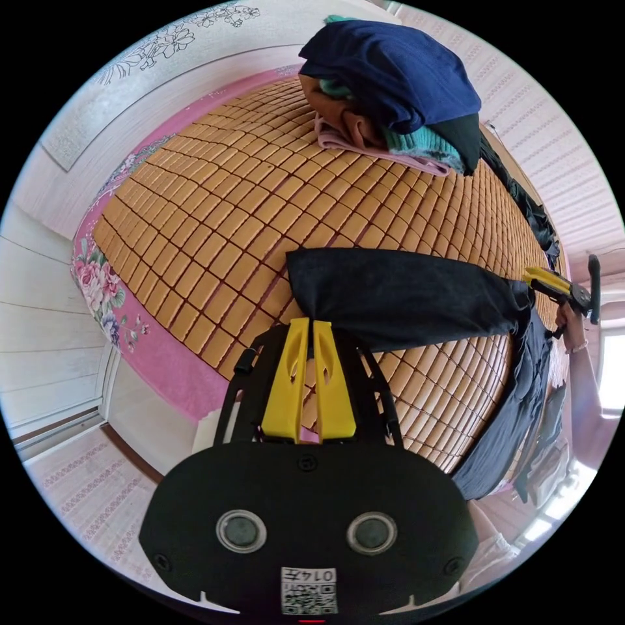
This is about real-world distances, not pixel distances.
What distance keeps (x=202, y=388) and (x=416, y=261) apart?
0.29m

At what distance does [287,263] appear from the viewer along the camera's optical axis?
0.18 m

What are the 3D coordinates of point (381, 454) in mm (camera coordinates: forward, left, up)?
(47, -21, -43)

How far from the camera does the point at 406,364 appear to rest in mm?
198

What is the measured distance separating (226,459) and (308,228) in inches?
8.29

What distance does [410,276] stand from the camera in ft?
0.66

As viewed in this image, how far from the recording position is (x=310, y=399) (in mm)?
185

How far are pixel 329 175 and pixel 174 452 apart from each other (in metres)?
0.43

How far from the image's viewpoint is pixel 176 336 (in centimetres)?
16.6

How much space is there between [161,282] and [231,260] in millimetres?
91

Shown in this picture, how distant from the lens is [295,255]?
0.603 feet

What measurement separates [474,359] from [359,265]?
23.4 centimetres

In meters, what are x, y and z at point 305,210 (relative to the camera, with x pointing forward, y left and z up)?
(0.194, 0.012, 0.127)

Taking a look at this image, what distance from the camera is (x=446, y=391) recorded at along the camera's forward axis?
20.8 centimetres

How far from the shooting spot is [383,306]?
0.633 ft

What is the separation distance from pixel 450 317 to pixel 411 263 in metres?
0.09

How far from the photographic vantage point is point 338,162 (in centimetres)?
20.5

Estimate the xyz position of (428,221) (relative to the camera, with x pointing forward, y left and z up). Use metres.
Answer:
(0.221, -0.170, 0.147)
